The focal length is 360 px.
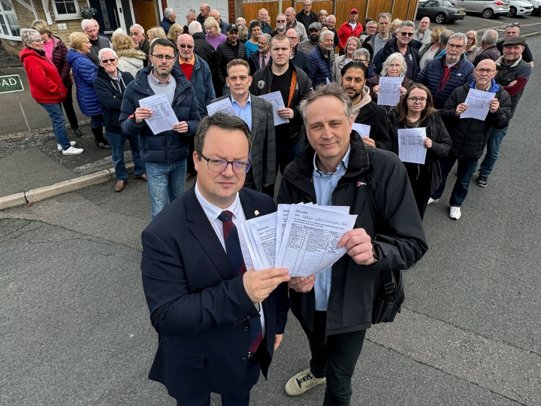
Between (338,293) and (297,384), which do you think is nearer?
(338,293)

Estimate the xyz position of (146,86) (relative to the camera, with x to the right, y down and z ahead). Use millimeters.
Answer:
(-1311, -1222, 3756)

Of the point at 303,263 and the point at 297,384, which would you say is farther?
the point at 297,384

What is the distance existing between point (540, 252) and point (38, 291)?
549 centimetres

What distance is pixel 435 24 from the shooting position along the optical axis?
21.8 metres

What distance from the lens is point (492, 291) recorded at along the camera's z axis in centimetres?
367

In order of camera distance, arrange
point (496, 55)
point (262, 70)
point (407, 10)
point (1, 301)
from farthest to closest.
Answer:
point (407, 10) → point (496, 55) → point (262, 70) → point (1, 301)

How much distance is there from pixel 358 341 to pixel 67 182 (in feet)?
16.4

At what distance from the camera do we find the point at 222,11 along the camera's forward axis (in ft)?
45.4

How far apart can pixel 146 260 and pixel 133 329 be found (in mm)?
1952

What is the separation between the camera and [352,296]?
6.49 feet

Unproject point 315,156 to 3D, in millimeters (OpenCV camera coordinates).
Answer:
(252, -262, 2053)

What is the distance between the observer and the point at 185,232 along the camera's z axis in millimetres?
1543

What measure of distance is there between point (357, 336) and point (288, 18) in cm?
1024

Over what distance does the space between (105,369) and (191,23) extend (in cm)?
682

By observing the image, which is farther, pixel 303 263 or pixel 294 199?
pixel 294 199

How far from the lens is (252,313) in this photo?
4.90 feet

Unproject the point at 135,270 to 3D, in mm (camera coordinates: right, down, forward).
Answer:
(-1461, 727, 3855)

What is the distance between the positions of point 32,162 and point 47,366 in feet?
14.4

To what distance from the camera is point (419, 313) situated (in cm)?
343

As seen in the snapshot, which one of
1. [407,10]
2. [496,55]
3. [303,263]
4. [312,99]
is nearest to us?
[303,263]

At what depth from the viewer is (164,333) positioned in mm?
1513

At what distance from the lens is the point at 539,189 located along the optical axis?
5.61 metres
